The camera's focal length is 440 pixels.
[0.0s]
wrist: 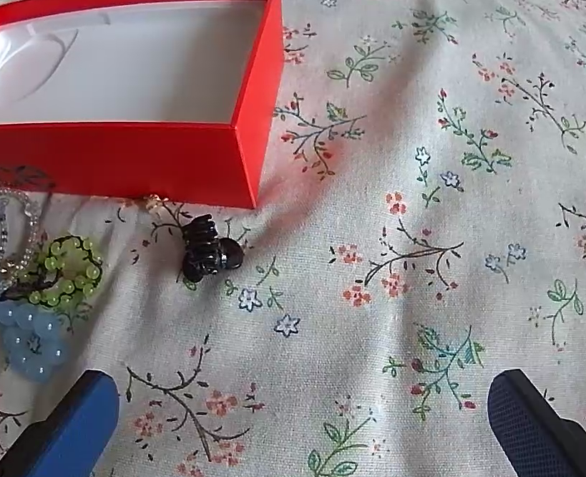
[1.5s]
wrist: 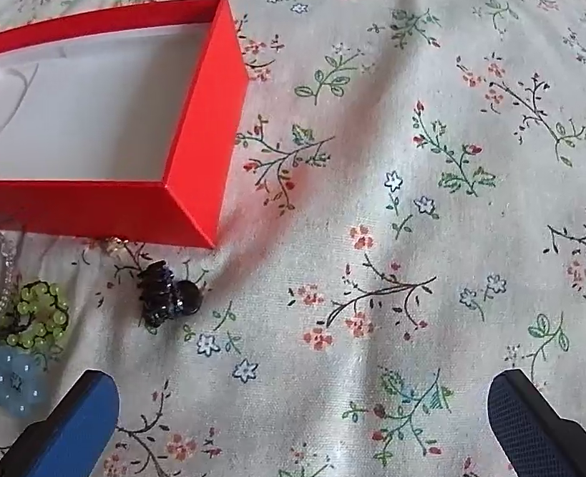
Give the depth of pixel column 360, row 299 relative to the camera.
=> Measured from the camera, pixel column 360, row 299 is 18.0 cm away.
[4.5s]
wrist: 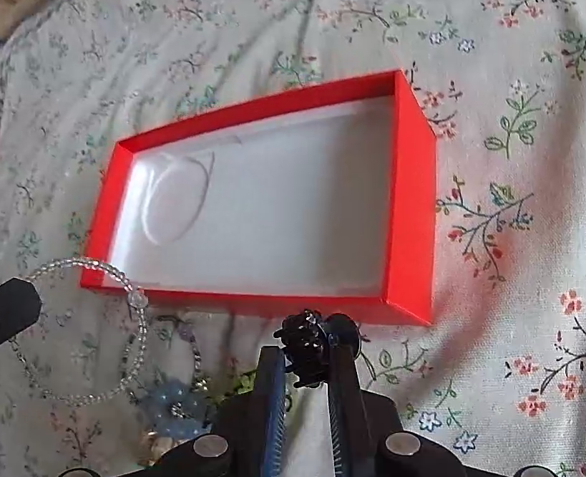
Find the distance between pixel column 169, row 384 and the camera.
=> Seen from the camera, pixel column 169, row 384 lies at a depth of 24.6 cm.
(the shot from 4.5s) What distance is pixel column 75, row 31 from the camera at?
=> Relative to the camera, pixel column 75, row 31 sits at a depth of 49.2 cm.
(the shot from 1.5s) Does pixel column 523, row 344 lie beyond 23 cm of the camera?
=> No.
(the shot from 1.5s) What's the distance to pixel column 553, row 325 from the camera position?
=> The estimated depth of pixel column 553, row 325 from the camera is 16.6 cm.
